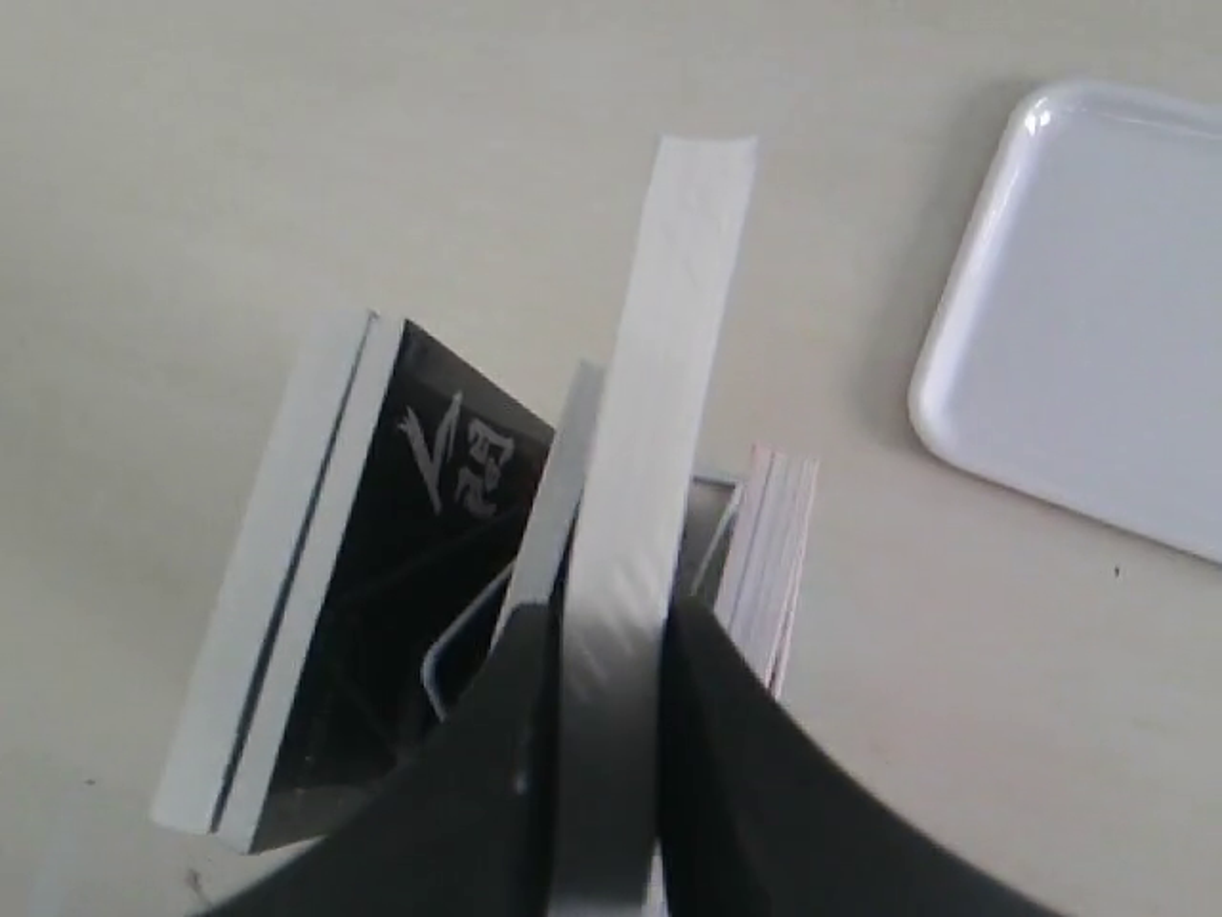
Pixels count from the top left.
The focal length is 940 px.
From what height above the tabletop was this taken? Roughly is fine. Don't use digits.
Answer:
forty-four centimetres
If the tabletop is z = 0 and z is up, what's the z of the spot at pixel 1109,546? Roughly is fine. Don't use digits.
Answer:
zero centimetres
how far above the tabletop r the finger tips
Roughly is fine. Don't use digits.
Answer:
thirty-two centimetres
